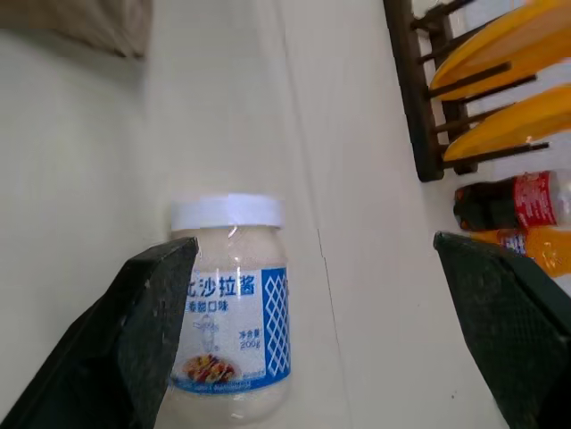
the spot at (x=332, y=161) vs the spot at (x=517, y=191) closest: spot at (x=332, y=161)
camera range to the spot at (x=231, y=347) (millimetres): 132
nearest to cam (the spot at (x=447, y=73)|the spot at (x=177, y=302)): spot at (x=177, y=302)
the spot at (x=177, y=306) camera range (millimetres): 86
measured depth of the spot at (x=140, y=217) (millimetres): 152
